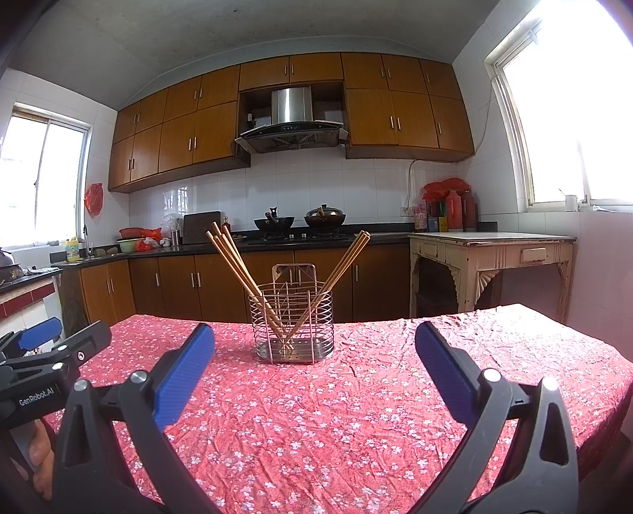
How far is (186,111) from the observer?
1.723m

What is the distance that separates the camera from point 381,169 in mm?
2081

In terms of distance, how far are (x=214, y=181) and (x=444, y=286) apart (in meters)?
2.197

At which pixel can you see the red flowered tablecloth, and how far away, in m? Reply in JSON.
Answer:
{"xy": [356, 403], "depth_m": 0.290}

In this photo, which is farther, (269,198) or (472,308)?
(269,198)

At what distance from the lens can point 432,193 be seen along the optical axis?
194.6 centimetres

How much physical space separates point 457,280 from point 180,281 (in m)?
1.831

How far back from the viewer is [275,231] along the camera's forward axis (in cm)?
182.8

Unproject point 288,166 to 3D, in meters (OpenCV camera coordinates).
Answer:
(-0.252, -0.841, 2.123)

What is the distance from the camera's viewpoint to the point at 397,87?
1.617 metres

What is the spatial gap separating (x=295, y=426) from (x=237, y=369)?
0.179 m

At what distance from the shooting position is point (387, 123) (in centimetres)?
166.4

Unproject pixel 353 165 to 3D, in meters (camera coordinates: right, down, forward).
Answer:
(0.349, -0.845, 2.092)

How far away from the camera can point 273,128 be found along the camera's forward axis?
5.393 feet

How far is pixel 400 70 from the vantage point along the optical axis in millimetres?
1590

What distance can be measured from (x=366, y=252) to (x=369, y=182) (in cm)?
83.1

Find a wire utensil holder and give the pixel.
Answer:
(291, 322)

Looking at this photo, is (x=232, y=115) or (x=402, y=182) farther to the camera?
(x=402, y=182)

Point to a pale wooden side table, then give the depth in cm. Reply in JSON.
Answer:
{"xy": [491, 253], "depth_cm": 75.9}

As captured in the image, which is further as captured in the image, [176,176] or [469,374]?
[176,176]
